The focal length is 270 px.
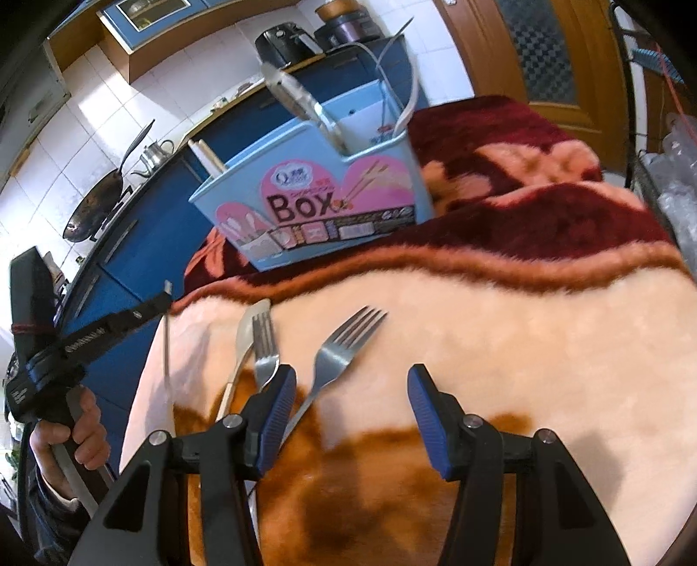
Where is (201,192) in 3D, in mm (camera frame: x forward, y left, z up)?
(187, 124, 92)

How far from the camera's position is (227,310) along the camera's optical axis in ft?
0.819

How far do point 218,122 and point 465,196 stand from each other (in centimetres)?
74.4

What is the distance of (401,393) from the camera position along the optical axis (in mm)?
127

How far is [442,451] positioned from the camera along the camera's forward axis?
6.8 centimetres

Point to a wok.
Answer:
(93,205)

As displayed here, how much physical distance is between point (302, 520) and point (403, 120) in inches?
9.78

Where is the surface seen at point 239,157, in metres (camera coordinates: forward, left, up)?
(0.217, 0.107, 0.141)

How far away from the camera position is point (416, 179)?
0.172 meters

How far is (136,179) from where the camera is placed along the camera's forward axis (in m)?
0.770

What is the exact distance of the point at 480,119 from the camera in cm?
25.7

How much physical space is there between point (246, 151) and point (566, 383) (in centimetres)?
29.5

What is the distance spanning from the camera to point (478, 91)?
0.866 m

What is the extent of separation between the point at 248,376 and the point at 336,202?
0.144 m

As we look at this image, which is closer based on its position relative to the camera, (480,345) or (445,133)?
(480,345)

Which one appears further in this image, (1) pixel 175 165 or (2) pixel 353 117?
(1) pixel 175 165

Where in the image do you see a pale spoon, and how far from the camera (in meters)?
[246,335], 0.202 meters

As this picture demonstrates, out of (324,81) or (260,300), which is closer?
(260,300)

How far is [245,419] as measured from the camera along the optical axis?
77mm
